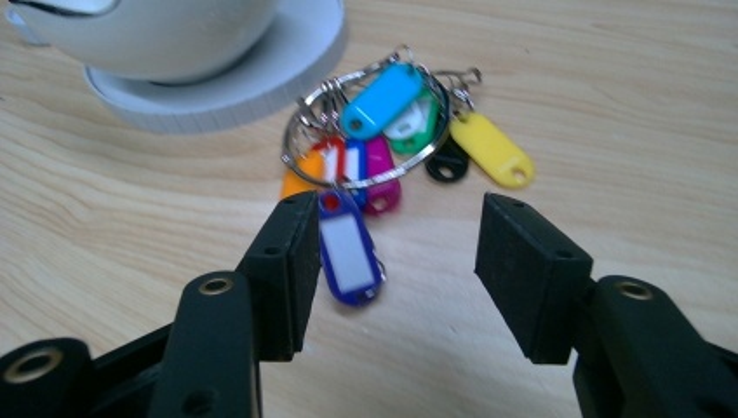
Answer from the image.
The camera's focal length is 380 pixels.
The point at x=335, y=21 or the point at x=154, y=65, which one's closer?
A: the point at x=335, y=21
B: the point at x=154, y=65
B
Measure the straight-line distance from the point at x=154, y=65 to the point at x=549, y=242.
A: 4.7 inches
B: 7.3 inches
B
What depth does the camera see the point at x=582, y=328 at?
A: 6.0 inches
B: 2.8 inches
B
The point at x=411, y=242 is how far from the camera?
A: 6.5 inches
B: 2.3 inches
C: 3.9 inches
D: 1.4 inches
A
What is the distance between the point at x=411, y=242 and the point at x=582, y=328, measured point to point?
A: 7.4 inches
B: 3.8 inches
B
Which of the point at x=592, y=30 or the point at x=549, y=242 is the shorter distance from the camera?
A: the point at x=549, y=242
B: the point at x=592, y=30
A
